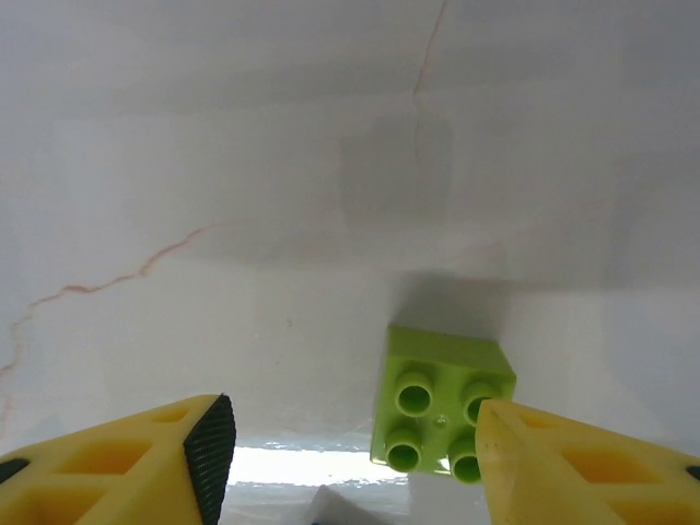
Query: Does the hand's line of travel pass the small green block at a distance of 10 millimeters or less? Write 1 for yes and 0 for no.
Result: 0
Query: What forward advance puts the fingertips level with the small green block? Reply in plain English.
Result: 13 millimeters forward.
